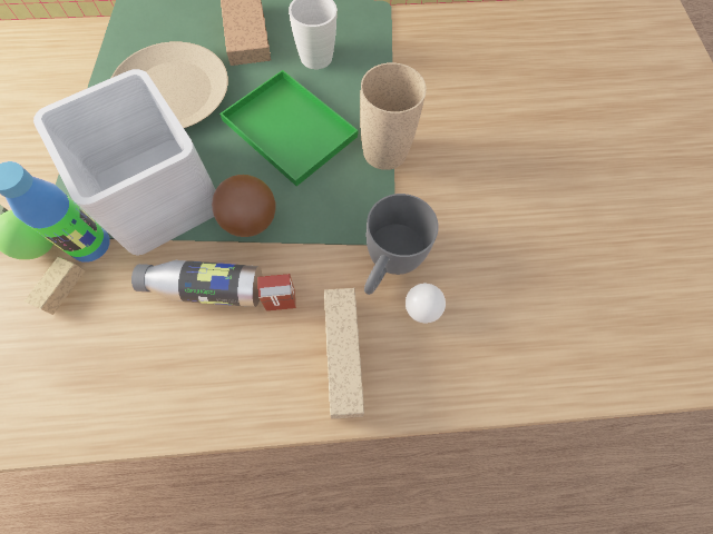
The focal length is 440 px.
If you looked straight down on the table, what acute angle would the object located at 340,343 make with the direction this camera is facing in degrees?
7
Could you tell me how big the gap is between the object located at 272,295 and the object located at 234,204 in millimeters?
59
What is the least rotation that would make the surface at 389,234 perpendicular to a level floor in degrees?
90
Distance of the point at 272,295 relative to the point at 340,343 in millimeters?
84
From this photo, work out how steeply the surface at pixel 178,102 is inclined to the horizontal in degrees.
0
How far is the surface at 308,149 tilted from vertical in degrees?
90
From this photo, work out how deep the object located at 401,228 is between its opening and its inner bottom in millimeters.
59
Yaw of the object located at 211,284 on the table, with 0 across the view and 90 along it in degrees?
4
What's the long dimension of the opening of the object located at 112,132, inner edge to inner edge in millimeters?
120
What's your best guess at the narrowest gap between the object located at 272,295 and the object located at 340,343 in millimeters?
33
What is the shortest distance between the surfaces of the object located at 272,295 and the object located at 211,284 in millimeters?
5
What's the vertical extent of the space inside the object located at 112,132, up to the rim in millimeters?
107
